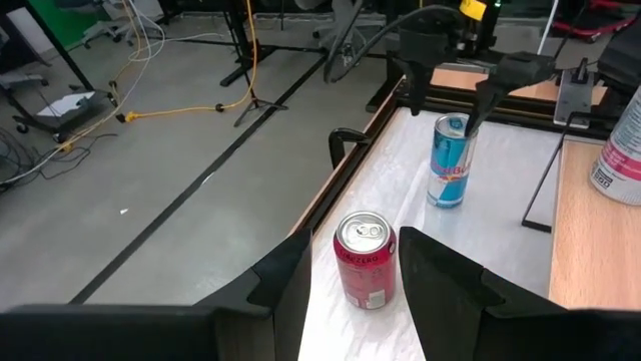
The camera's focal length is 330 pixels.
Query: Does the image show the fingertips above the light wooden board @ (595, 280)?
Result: Yes.
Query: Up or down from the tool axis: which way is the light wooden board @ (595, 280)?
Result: Move the gripper down.
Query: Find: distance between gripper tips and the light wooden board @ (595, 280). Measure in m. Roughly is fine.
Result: 0.23 m, roughly.
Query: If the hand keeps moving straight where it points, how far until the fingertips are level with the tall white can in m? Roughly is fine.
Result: 0.16 m from the fingertips.
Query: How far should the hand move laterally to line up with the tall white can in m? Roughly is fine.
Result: 0.23 m right.
